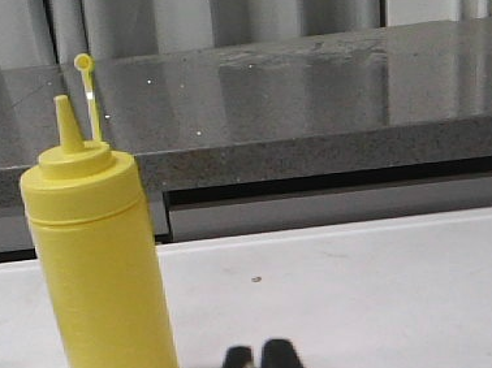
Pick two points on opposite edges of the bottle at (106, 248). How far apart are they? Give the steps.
True span ≈ 6.1 cm
Opposite edges: (41, 267), (154, 235)
Span in the image = √((154 − 41)² + (267 − 235)²) = 117 px
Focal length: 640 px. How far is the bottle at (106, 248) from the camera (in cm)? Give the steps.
Distance = focal length × true span ÷ span in the image = 640 × 6.1 ÷ 117 = 33.4 cm
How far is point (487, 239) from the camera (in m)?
0.56
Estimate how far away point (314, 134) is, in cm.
58.5
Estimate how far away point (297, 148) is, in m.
0.58
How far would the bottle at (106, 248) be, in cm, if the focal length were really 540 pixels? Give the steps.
Distance = focal length × true span ÷ span in the image = 540 × 6.1 ÷ 117 = 28.2 cm
